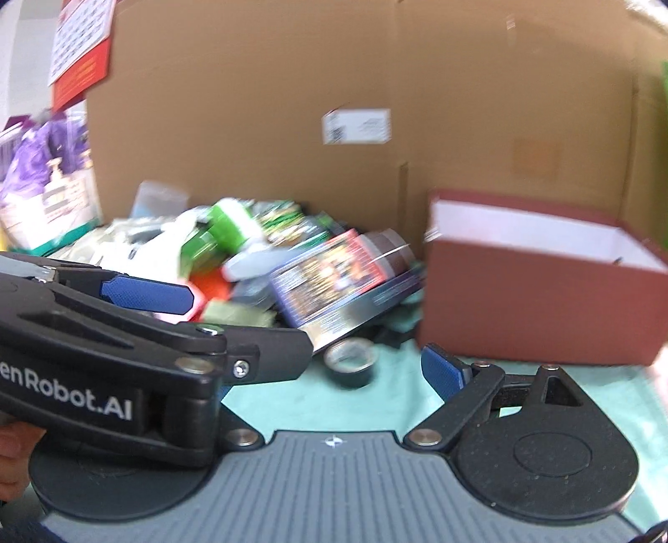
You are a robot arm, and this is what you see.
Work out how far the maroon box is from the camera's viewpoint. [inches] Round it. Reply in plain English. In camera coordinates, the maroon box has a depth of 8 inches.
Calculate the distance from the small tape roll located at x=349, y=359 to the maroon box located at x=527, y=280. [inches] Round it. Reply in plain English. Between the small tape roll located at x=349, y=359 and the maroon box located at x=527, y=280, the distance is 6 inches.
